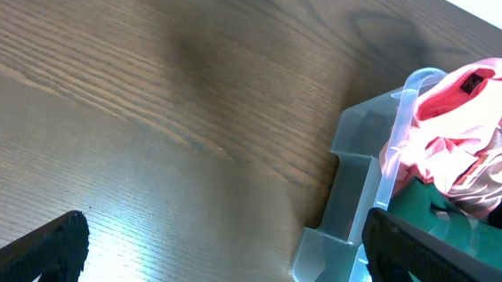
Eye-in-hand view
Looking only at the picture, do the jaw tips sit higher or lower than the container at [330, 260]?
Higher
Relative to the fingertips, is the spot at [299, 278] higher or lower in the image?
Lower
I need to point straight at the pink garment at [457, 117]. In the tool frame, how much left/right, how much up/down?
Right by 20.4 centimeters / down by 3.1 centimeters
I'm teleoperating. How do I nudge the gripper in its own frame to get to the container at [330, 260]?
Right by 12.2 centimeters / down by 19.8 centimeters / forward by 14.3 centimeters
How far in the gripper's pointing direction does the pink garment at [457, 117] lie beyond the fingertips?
~15.0 centimeters
